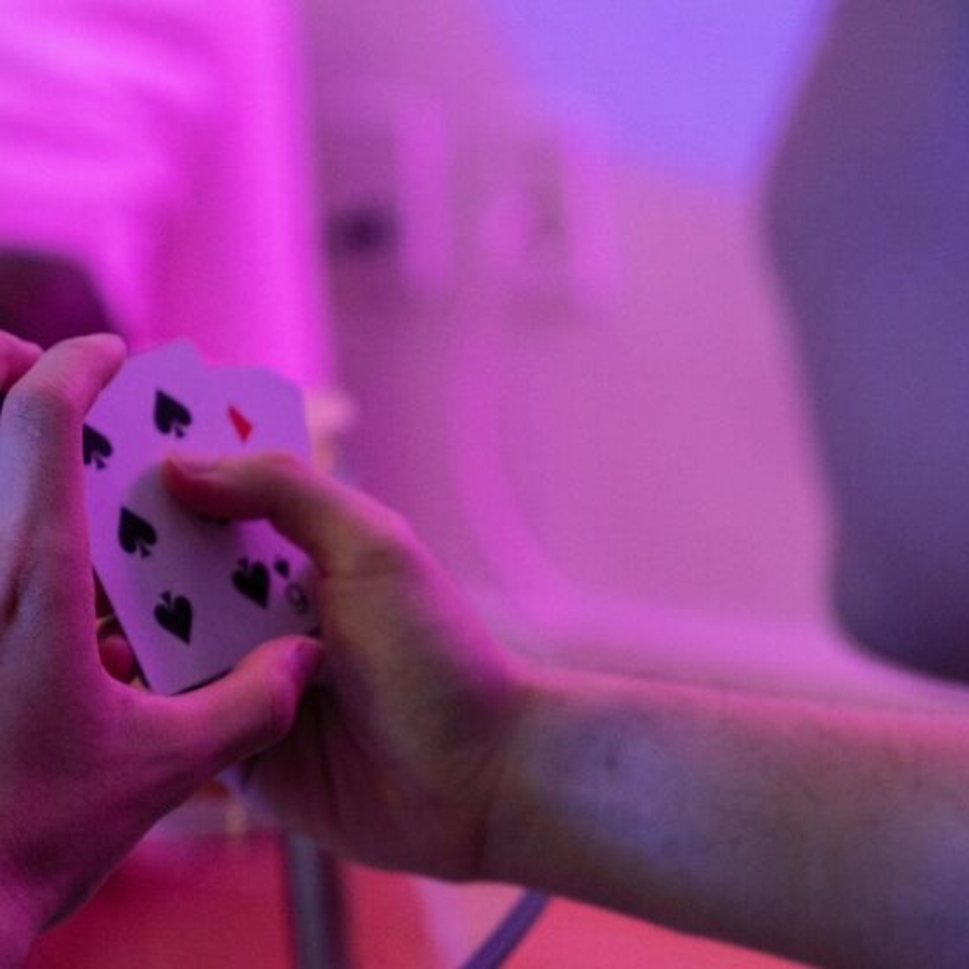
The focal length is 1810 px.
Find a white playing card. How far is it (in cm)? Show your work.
Pixel: (175, 547)
Edge pixels: (172, 346), (206, 679)
Size in the image = √((206 − 172)² + (679 − 346)²) = 335 px
Real size ≈ 8.4 cm
Distance = focal length × real size ÷ size in the image = 1810 × 8.4 ÷ 335 = 45.4 cm
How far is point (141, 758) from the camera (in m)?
0.386
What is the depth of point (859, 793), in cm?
45.5
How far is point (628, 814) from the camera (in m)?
0.464
